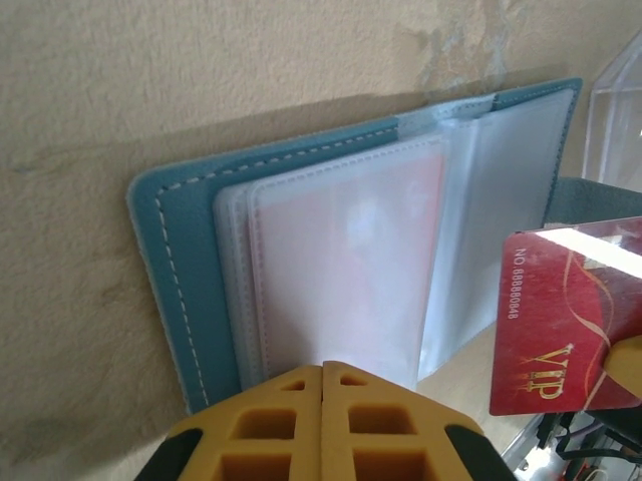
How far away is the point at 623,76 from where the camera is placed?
185mm

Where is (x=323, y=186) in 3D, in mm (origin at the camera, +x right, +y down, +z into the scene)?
(1, -11, 82)

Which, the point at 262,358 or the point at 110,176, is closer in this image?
the point at 110,176

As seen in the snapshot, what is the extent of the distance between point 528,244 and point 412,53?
0.06 metres

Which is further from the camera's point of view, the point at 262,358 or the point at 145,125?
the point at 262,358

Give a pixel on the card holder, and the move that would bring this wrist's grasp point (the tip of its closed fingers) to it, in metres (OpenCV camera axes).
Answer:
[187,281], offset (-0.025, -0.026, -0.021)

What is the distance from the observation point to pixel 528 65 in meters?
0.13

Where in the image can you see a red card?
[567, 316]

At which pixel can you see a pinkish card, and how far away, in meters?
[341,261], 0.093 meters

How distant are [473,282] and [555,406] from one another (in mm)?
53

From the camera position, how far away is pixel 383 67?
3.46 inches

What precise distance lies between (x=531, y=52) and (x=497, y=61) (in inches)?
0.81

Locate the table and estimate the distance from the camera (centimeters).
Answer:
(151, 80), 5.9 centimeters

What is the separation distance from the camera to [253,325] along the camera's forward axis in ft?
0.28

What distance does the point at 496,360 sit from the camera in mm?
133

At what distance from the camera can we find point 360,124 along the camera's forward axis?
87 mm

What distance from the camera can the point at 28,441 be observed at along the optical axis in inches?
2.65

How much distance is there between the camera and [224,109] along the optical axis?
68mm

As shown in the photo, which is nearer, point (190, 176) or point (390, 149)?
point (190, 176)

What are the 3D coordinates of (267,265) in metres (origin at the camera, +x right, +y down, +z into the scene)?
(-0.010, 0.006, 0.080)
